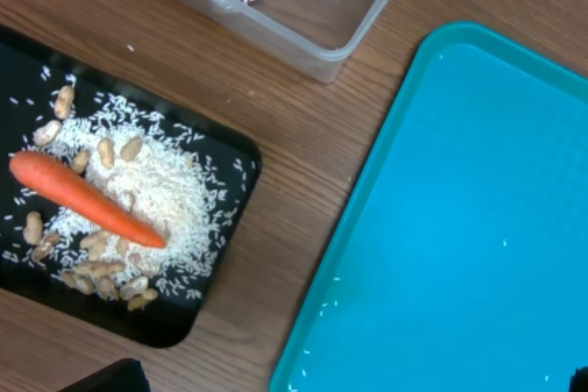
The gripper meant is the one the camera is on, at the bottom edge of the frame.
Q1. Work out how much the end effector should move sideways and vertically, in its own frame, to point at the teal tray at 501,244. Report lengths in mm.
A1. It's 136 mm right and 128 mm down in the gripper's frame.

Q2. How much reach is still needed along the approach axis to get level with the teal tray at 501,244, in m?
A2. 0.302 m forward.

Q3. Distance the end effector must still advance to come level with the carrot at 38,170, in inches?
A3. 10.2 in.

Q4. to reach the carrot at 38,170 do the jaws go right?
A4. no

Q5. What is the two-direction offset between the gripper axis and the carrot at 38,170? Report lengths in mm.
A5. In the gripper's own frame, pointing the fingers straight at the carrot at 38,170 calls for a shift of 254 mm left and 40 mm down.

